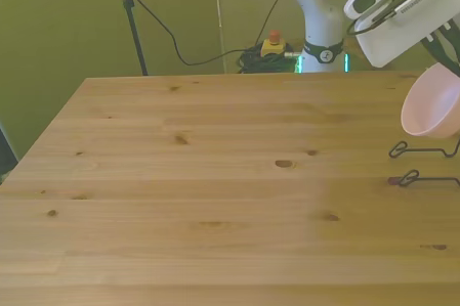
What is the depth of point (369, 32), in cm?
57.0
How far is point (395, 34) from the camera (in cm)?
56.7
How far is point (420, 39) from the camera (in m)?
0.57
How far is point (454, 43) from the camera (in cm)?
56.6
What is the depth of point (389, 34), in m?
0.57
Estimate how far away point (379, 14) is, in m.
0.55
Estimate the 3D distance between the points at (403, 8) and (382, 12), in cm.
3.1
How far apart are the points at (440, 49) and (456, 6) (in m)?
0.06
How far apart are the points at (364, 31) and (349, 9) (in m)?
0.04
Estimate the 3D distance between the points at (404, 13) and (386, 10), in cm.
2.7
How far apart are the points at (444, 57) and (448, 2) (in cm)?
7.7
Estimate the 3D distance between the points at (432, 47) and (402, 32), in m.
0.05
